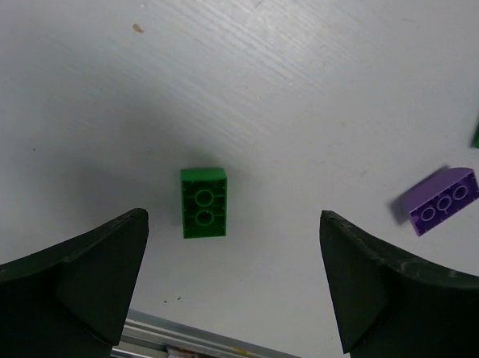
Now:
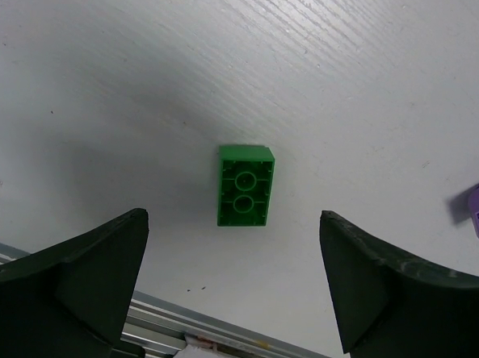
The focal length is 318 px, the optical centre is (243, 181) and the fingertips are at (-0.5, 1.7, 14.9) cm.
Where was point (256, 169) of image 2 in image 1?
[212, 187]
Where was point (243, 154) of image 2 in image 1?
[200, 175]
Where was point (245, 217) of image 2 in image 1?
[207, 229]
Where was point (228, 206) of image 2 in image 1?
[192, 221]
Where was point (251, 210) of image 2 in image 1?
[212, 222]
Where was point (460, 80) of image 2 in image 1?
[379, 102]
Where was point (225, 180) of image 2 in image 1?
[186, 198]
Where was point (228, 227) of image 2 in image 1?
[194, 239]
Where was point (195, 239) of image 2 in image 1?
[166, 252]
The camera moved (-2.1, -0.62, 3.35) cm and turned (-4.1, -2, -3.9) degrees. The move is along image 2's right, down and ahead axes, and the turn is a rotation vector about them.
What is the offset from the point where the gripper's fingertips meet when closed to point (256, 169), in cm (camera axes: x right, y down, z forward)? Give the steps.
Match in image 1: (212, 187)
Lens distortion: small
Without the rotation = (212, 187) rotated by (4.1, 2, 3.9) degrees = (224, 163)
Disparity in x = 224 - 256 = -32 px
Pixels from centre = 224 - 243 = -19 px
Depth = (focal length * move right - pixels from centre * move ahead) / disparity = (318 * (-2.1) - (-19) * 3.35) / (-32) = (-667.8 - (-63.65)) / (-32) = -604.15 / (-32) = 18.9 cm
Right of the camera = (x - centre x) * depth / focal length = (256 - 243) * 18.9 / 318 = 0.8 cm
Down from the camera = (y - centre y) * depth / focal length = (169 - 181) * 18.9 / 318 = -0.7 cm
From the fingertips = (right, down, depth) - fingertips = (0.8, -0.7, 18.9) - (-0.5, 1.7, 14.9) = (1.3, -2.4, 4.0) cm
Would the fingertips close on that exact spot? no
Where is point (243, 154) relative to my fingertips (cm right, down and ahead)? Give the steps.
Match in image 1: (200, 175)
Lens distortion: small
Without the rotation = (200, 175) rotated by (4.1, 2, 3.9) degrees = (212, 150)
Disparity in x = 212 - 243 = -31 px
Pixels from centre = 212 - 243 = -31 px
Depth = (focal length * move right - pixels from centre * move ahead) / disparity = (318 * (-2.1) - (-31) * 3.35) / (-31) = (-667.8 - (-103.85)) / (-31) = -563.95 / (-31) = 18.2 cm
Right of the camera = (x - centre x) * depth / focal length = (243 - 243) * 18.2 / 318 = 0.0 cm
Down from the camera = (y - centre y) * depth / focal length = (154 - 181) * 18.2 / 318 = -1.5 cm
From the fingertips = (right, down, depth) - fingertips = (0.0, -1.5, 18.2) - (-0.5, 1.7, 14.9) = (0.5, -3.2, 3.3) cm
Would the fingertips close on that exact spot? no
